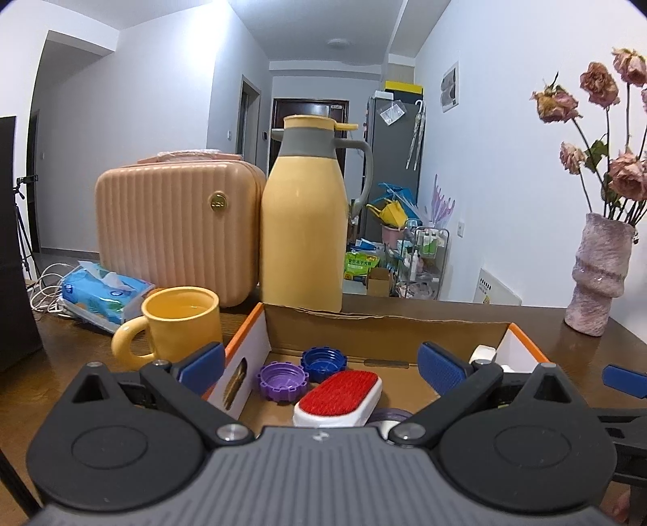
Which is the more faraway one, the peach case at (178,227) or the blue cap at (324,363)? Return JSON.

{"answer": "peach case"}

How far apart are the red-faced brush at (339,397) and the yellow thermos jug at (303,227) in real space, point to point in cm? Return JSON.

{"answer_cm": 25.9}

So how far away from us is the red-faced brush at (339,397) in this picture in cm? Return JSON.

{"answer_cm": 23.3}

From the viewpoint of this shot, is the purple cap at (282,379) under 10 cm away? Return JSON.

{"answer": false}

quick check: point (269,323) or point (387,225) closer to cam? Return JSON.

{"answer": "point (269,323)"}

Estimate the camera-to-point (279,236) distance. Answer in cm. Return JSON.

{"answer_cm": 43.6}

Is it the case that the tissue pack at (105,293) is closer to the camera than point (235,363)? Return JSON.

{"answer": false}

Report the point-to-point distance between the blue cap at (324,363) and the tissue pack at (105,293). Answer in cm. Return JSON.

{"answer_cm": 32.0}

